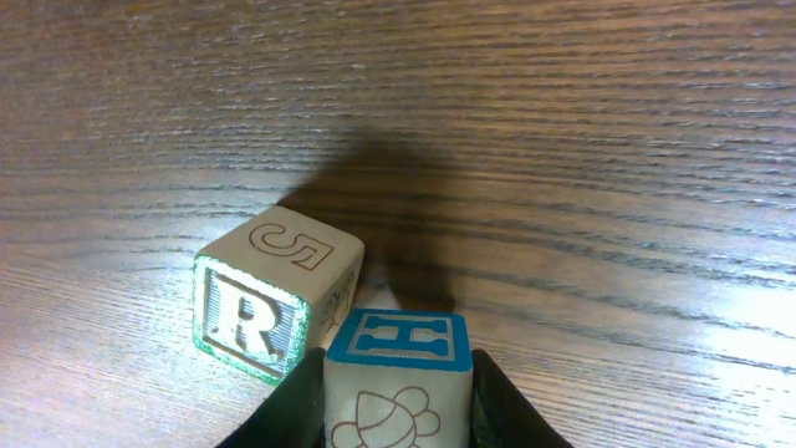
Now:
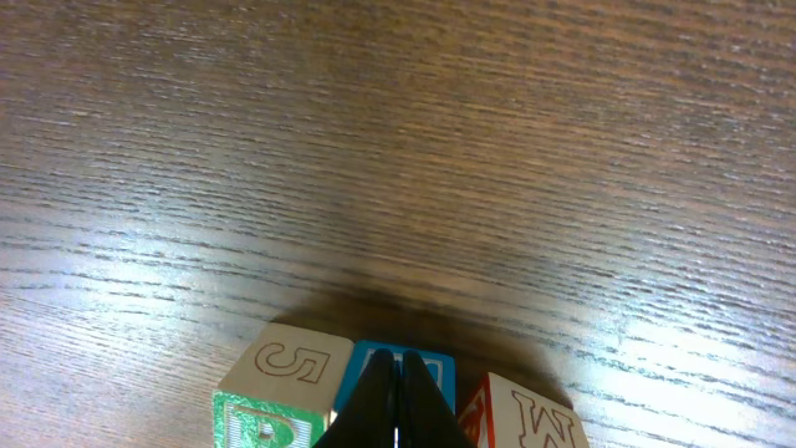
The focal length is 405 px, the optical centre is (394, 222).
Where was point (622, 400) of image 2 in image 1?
[676, 312]
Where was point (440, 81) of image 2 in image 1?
out of view
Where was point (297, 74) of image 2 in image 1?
out of view
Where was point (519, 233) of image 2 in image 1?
[502, 111]
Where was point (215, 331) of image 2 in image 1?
hidden
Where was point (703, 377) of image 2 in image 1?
[790, 270]
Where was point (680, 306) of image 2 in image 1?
[737, 173]
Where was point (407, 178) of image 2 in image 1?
[365, 71]
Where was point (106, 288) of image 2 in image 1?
[127, 247]
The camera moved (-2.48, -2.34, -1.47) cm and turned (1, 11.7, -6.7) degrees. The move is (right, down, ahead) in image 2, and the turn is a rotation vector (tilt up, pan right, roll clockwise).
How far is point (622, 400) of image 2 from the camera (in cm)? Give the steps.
Same point in image 1: (676, 312)
Lens distortion: small
Without the rotation = (676, 312) rotated by (-1, -11.7, 6.7) degrees = (557, 334)
Parallax in y = 334 − 400 = -66 px
Pixels from centre = 334 − 222 = 112 px
Depth = (focal length × move down − pixels from centre × move ahead) ÷ parallax = (405 × (-2.34) − 112 × (-1.47)) ÷ (-66) = (-947.7 − (-164.64)) ÷ (-66) = -783.06 ÷ (-66) = 11.9 cm
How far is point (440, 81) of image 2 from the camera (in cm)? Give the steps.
Same point in image 1: out of view, so can't triangulate
Estimated depth ≈ 9.6 cm
